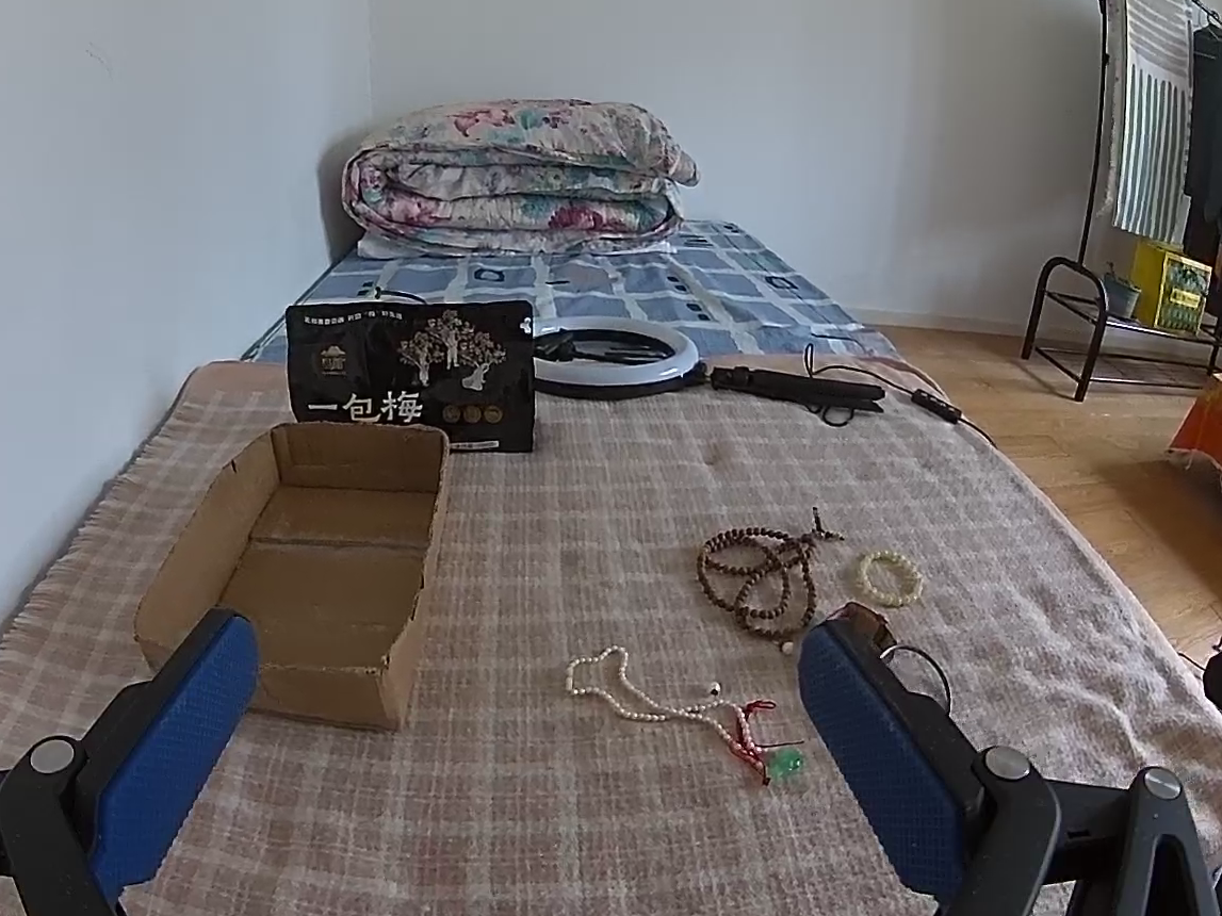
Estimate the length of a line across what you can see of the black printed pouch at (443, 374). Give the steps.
Physical size: about 23.8 cm
Edge pixels: (287, 371), (535, 377)
Size in pixels = sqrt((535 - 287)^2 + (377 - 371)^2) = 248 px
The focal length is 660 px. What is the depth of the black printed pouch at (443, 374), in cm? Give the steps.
Distance from the camera = focal length * physical size / size in pixels = 660 * 23.8 / 248 = 63.3 cm
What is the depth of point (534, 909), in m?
0.256
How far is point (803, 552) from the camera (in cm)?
48.0
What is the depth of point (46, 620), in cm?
39.7
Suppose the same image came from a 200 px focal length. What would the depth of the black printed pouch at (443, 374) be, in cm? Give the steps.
Distance from the camera = focal length * physical size / size in pixels = 200 * 23.8 / 248 = 19.2 cm
